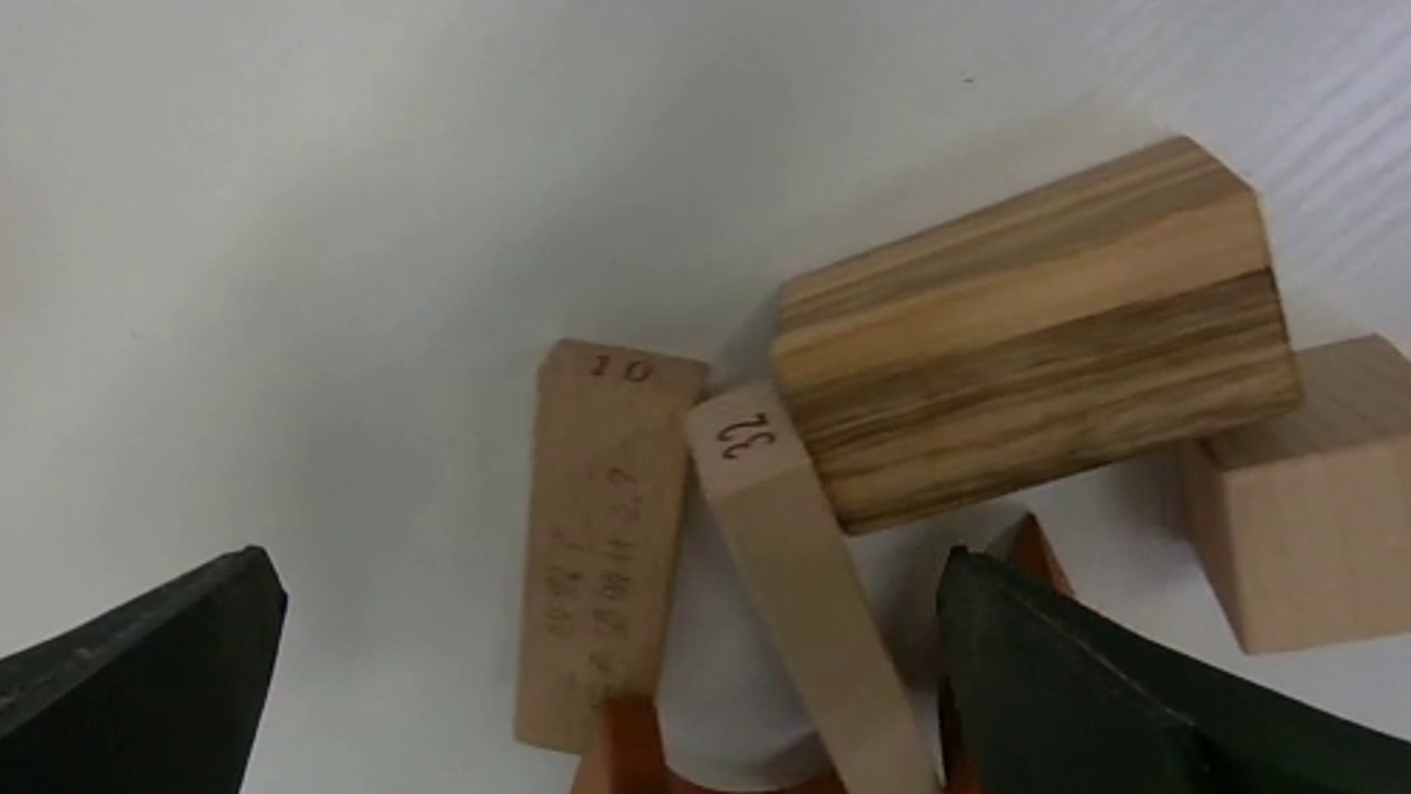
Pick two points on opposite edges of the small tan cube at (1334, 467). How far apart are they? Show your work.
Real span ≈ 4.0 cm
Endpoints: (1316, 350), (1360, 637)
Span in pixels = √((1360 - 1316)² + (637 - 350)²) = 290 px
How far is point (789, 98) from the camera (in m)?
0.16
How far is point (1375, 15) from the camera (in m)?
0.14
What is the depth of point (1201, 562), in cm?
16.7
